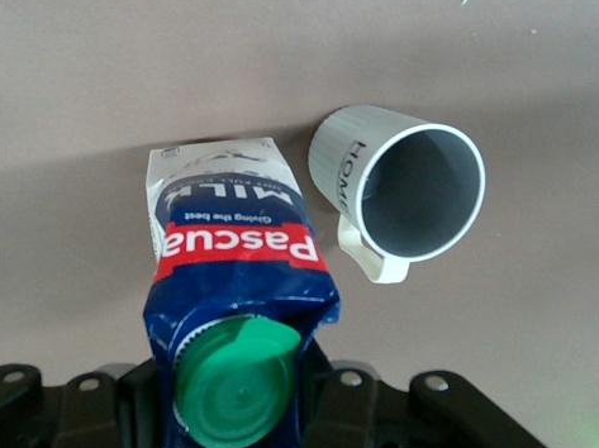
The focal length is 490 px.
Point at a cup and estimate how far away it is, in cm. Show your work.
Location: (400, 175)
Endpoints: (346, 108), (445, 249)
Apparent size = sqrt((445 - 346)^2 + (249 - 108)^2) = 172 px
Real size: about 11.4 cm
Depth = focal length * real size / apparent size = 490 * 11.4 / 172 = 32.5 cm
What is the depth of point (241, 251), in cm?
14.5
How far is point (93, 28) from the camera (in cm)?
29.7
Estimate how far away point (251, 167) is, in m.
0.214
